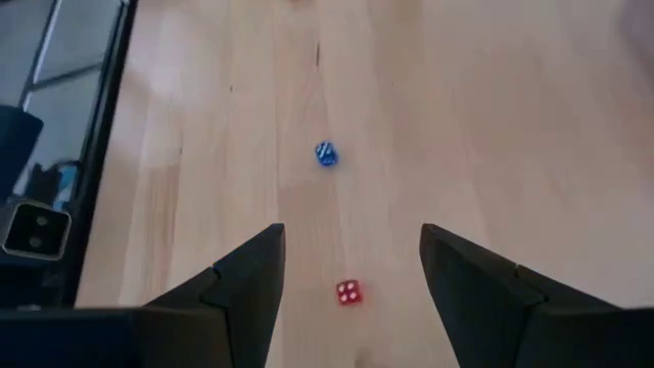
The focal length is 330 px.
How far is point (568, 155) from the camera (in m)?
0.21
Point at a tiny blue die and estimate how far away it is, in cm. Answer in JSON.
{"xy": [324, 153], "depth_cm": 25.4}
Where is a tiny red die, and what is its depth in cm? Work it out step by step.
Pixel: (349, 293)
Opposite edges: (345, 280), (351, 305)
Span in the image = sqrt((351 - 345)^2 + (305 - 280)^2) = 26 px
Physical span ≈ 1.6 cm
Distance from the camera = focal length * physical span / span in the image = 330 * 1.6 / 26 = 20.3 cm
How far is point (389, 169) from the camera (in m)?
0.24
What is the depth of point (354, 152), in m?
0.26
